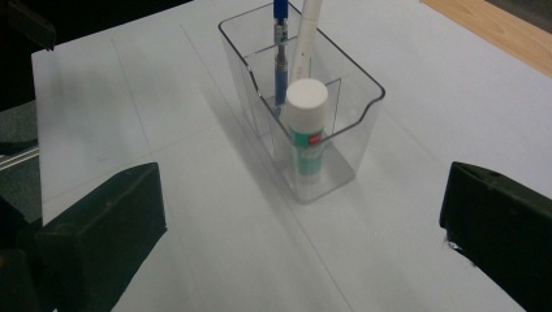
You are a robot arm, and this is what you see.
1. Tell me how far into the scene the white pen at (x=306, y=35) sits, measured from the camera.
7.9 inches.
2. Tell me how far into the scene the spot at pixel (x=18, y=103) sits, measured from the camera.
42.7 inches.
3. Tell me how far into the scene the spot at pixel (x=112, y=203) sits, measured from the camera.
2.6 inches.
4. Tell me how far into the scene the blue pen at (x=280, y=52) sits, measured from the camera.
8.3 inches.
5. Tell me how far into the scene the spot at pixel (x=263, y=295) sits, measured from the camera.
8.0 inches.
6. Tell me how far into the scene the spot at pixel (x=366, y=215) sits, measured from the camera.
9.0 inches.
